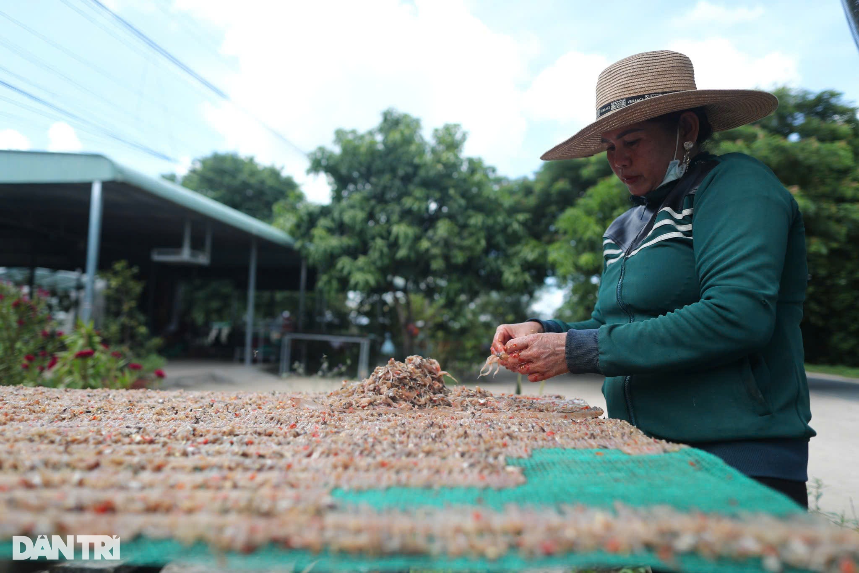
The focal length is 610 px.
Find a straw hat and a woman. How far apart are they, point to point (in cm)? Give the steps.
Straw hat: pixel (659, 98), depth: about 110.9 cm
Woman: pixel (688, 278), depth: about 104.2 cm
Offset across the image: about 32.9 cm
Depth offset = 110.9 - 104.2 = 6.7 cm
Distance = sqrt(offset across the image^2 + depth offset^2) = sqrt(32.9^2 + 6.7^2) = 33.6 cm
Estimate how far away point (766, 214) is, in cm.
94.4
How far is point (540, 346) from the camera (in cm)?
107.9
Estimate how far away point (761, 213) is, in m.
0.94
